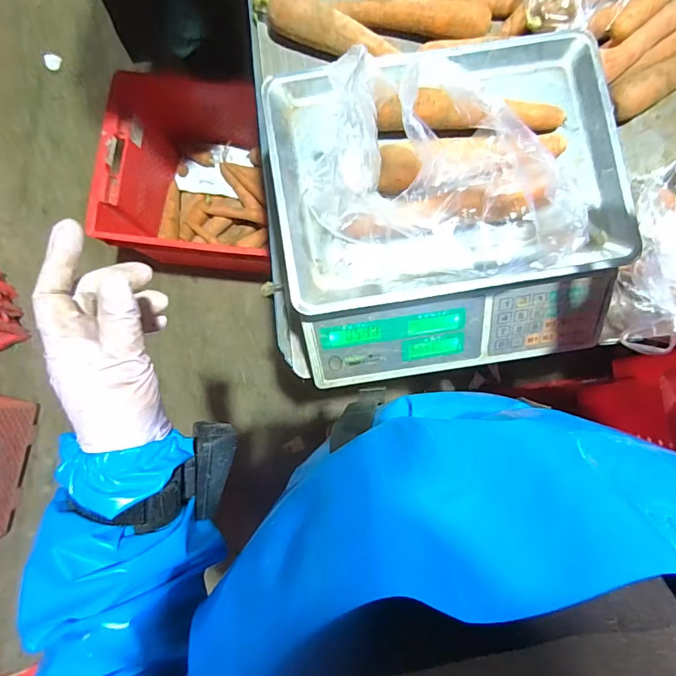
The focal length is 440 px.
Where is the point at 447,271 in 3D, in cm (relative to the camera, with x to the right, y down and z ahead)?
(10.8, -6.6, 43.0)

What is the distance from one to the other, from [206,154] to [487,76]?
1.113 metres

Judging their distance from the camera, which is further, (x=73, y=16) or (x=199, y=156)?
(x=73, y=16)

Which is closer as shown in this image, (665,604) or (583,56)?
(665,604)

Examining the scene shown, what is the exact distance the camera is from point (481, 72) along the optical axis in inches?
17.90

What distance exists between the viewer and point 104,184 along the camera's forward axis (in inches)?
43.76

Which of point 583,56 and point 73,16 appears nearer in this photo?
point 583,56

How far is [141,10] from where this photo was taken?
0.770m

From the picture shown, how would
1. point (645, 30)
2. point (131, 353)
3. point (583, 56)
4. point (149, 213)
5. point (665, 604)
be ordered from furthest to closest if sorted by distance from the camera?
1. point (149, 213)
2. point (645, 30)
3. point (583, 56)
4. point (131, 353)
5. point (665, 604)

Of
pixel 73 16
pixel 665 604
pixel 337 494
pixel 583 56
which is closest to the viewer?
pixel 665 604

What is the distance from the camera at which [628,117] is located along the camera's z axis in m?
0.546

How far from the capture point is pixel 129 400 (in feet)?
0.894

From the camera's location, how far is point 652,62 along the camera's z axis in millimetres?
538

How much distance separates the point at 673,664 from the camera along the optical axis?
15.1 cm

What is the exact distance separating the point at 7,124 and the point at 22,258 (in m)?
0.469

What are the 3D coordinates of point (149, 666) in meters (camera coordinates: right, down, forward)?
(-0.114, 0.199, 0.273)

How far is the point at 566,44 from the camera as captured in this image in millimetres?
437

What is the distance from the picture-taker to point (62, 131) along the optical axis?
1.495 meters

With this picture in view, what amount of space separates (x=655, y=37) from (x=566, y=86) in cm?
18.4

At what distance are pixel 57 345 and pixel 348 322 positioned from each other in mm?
261

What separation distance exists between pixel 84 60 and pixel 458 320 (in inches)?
69.12

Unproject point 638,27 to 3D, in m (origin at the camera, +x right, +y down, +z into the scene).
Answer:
(0.348, -0.359, 0.494)

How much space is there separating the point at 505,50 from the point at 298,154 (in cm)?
24.0
